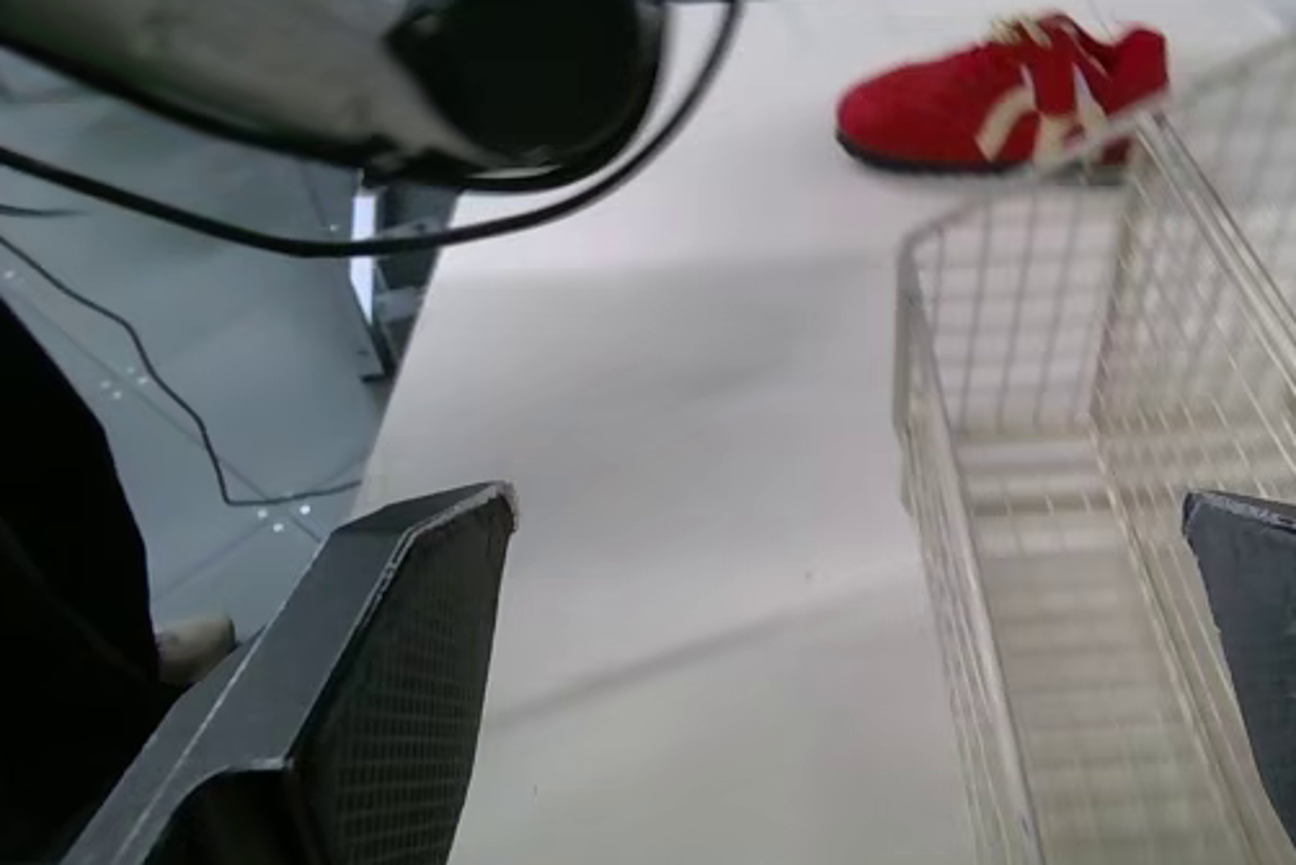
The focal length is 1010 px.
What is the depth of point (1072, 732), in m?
0.281
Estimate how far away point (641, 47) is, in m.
0.265
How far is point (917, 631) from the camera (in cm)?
31.0
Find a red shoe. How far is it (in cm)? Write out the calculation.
Location: (1005, 101)
Endpoints: (837, 123), (1165, 68)
Apparent size = sqrt((1165 - 837)**2 + (123 - 68)**2) = 333 px
Actual size ~ 15.8 cm
Distance = focal length * actual size / apparent size = 1010 * 15.8 / 333 = 47.9 cm
